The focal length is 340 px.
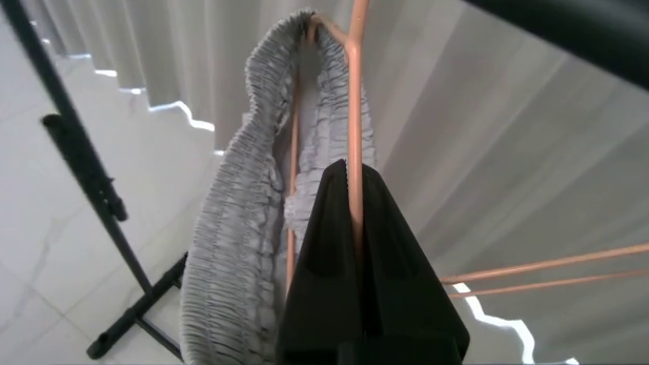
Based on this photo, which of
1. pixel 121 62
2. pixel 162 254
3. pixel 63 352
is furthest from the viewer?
pixel 121 62

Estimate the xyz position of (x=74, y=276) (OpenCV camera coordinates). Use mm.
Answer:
(-778, 290, 1027)

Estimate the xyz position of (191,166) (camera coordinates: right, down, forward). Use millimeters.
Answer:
(-530, -64, 1337)

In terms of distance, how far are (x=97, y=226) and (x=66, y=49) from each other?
94.8cm

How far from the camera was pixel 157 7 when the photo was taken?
1.12 metres

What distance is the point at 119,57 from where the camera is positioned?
53.56 inches

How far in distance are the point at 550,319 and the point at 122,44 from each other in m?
1.80

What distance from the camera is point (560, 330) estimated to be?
3.469ft

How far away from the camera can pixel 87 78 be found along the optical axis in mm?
1491

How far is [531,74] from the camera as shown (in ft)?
2.14

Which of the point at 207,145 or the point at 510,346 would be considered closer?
the point at 510,346

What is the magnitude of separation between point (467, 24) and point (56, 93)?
700mm

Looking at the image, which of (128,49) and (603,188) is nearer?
(603,188)

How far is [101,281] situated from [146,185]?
36.9 cm

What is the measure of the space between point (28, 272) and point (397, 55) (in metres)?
1.24

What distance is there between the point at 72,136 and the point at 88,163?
0.07 meters

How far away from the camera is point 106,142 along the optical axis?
1321 millimetres

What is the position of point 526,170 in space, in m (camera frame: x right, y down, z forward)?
(0.463, -0.027, 0.783)

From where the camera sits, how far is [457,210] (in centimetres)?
97.1

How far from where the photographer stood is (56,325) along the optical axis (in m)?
0.95

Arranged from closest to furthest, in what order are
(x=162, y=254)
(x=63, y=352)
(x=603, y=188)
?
(x=603, y=188) < (x=63, y=352) < (x=162, y=254)

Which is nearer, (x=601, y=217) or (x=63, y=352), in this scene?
(x=601, y=217)

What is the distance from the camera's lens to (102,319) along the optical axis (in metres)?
0.98
